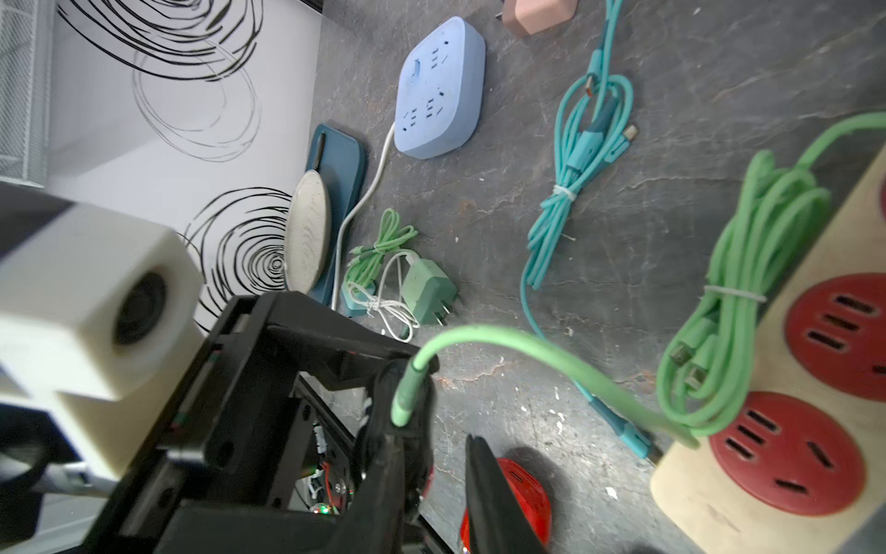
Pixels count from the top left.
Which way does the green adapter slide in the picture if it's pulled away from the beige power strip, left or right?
left

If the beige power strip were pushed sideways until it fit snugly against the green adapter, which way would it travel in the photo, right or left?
left

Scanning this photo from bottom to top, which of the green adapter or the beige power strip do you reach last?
the green adapter

